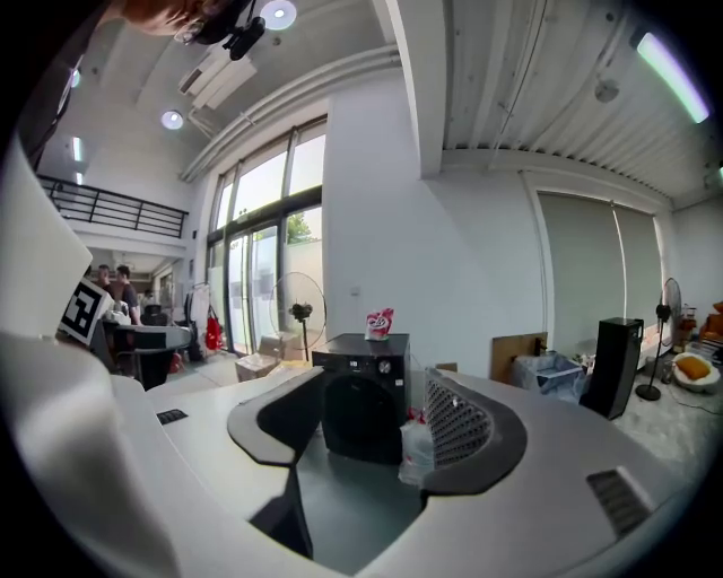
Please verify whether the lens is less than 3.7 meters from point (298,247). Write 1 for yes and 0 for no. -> 1
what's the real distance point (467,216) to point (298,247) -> 2.23 meters.
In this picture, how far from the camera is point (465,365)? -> 1.41 meters.
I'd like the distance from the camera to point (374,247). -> 1.72 meters.
